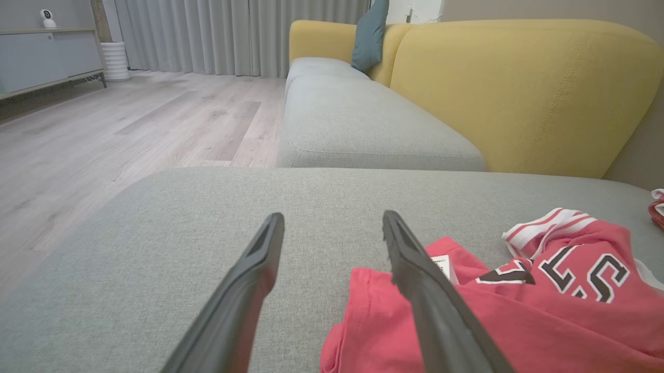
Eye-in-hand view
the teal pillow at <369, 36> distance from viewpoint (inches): 65.8
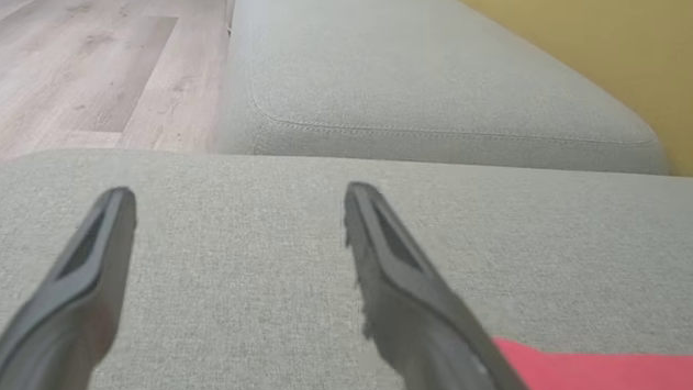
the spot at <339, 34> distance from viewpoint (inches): 34.8
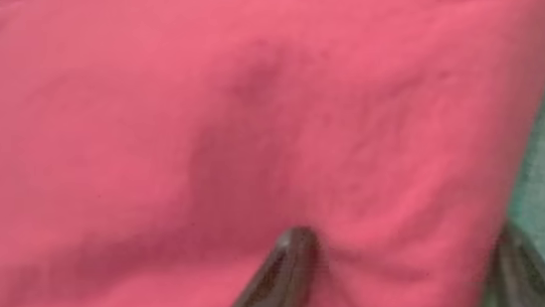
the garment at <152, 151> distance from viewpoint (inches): 4.7
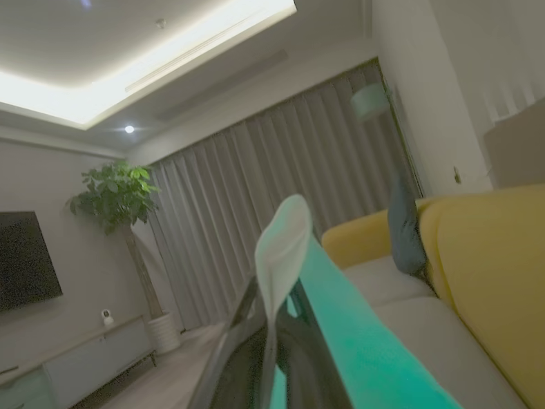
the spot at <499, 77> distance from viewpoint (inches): 57.3
